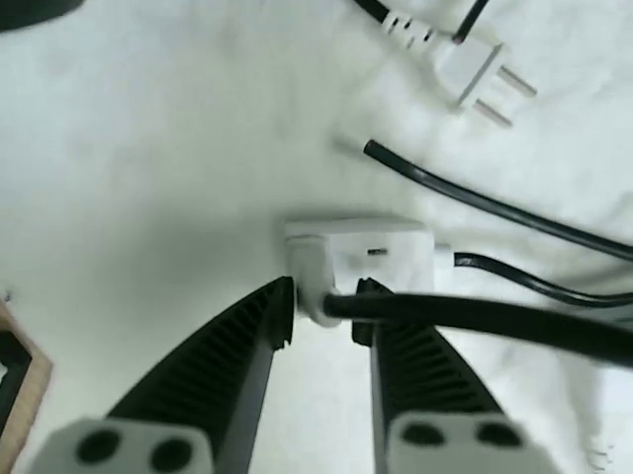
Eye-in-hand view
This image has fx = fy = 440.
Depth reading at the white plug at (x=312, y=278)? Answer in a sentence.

That's 13.1 centimeters.

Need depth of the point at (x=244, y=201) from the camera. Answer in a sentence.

The camera is 14.9 centimeters from the point at (x=244, y=201).

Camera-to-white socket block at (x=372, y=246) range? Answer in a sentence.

The depth is 13.8 centimeters.

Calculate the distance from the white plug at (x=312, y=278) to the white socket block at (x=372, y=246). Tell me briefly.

Approximately 2.2 centimeters.

